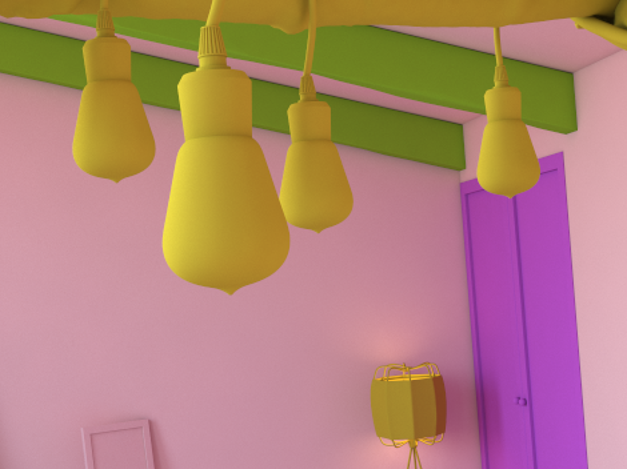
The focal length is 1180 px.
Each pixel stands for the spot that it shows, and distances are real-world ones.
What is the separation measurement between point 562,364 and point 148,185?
8.86 feet

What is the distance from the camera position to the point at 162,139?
720 cm

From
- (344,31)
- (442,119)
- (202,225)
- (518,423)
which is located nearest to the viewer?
(202,225)

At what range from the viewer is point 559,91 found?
18.7ft

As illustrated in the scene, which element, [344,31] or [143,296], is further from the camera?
[143,296]

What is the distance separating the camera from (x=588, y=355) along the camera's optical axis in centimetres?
574

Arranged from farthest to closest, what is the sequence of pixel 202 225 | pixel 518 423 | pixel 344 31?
pixel 518 423, pixel 344 31, pixel 202 225

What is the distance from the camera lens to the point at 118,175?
57.5 inches

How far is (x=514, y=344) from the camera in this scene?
6741 millimetres

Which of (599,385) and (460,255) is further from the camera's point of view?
(460,255)

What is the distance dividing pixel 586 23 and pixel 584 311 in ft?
13.0

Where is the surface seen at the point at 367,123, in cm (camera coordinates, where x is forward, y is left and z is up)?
(731, -33, 68)

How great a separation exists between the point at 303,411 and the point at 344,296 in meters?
0.75

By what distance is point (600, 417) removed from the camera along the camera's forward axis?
5645 mm

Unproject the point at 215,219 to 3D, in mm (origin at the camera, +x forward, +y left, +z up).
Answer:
(900, 74, 11)

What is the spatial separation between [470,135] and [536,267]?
123cm

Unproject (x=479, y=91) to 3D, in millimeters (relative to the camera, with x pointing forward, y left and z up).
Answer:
(5627, -789, 680)

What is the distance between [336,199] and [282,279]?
5.74 meters

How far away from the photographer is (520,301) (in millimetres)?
6603

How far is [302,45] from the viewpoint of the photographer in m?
5.48

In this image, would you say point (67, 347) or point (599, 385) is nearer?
point (599, 385)

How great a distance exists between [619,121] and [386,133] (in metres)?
2.27

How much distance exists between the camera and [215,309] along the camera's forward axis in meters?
7.21
